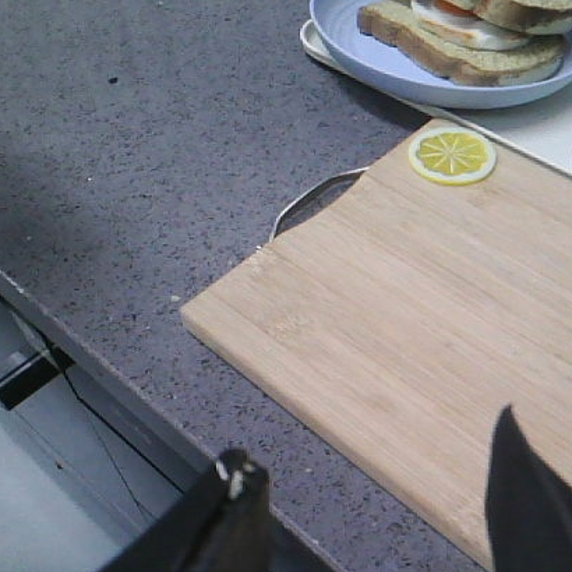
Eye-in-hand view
Which side of the frame should the arm head for if it wants to touch the wooden cutting board at (x=422, y=307): right or left?
[A] right [B] left
[A] right

Suppose the lens faces south horizontally: is the plate at (x=406, y=81) more to the west or east of the image centre?
[A] east [B] west
[B] west

